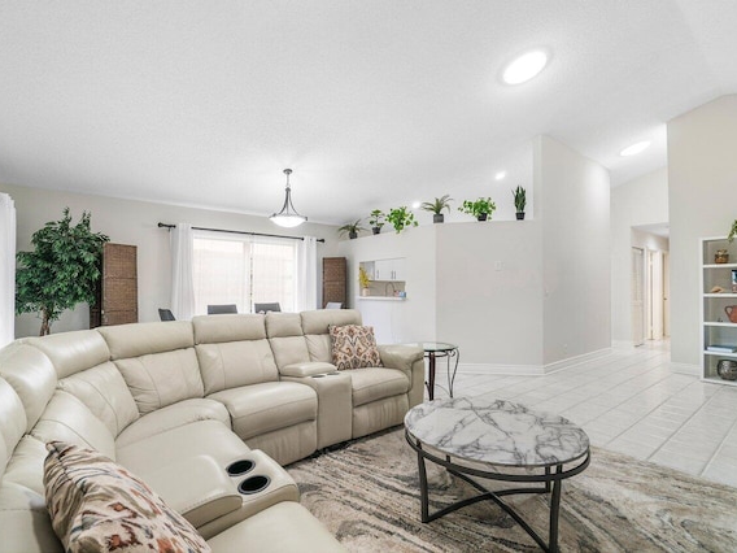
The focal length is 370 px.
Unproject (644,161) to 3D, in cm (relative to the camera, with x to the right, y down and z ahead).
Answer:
(478, -200, 657)

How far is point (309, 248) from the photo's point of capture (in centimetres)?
702

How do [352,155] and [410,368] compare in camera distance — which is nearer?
[410,368]

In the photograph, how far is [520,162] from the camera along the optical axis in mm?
5745

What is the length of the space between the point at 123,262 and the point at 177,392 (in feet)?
10.7

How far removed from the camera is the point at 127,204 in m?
5.26

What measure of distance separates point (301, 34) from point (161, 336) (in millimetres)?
2477

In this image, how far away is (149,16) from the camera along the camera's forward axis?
8.07 ft

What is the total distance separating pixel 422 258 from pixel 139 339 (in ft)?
12.7

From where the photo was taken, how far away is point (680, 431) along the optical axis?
3.04m

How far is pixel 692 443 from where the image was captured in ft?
9.23

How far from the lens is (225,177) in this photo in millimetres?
5014

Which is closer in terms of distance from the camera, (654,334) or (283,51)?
(283,51)

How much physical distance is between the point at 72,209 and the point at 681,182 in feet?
26.9

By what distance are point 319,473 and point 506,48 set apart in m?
3.74

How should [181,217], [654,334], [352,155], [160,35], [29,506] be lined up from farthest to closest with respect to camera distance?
[654,334] > [181,217] > [352,155] > [160,35] > [29,506]

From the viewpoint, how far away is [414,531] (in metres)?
1.76

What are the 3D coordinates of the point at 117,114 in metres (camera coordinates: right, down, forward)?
(-2.34, -1.50, 3.40)

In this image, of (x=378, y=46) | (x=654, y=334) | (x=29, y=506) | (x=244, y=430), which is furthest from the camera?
(x=654, y=334)

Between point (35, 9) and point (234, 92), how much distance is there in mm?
1386

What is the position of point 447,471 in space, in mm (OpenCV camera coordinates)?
(482, 1206, 2306)

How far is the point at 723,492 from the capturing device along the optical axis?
2128 mm

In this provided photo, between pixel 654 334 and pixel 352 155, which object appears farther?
pixel 654 334
